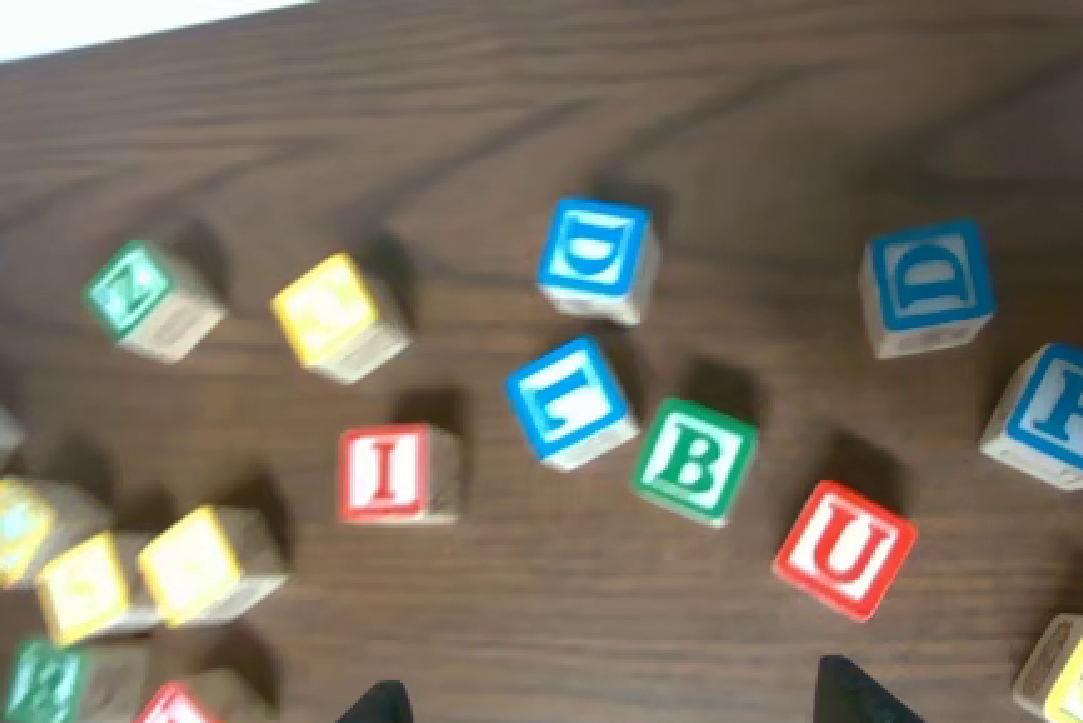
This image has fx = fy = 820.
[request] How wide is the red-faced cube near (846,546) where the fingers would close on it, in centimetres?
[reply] 3.0 centimetres
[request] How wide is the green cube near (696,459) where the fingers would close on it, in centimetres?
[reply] 3.0 centimetres
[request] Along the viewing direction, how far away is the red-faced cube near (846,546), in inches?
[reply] 9.0 inches
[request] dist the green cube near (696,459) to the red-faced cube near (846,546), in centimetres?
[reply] 4.9 centimetres
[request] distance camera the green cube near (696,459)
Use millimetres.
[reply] 241 millimetres
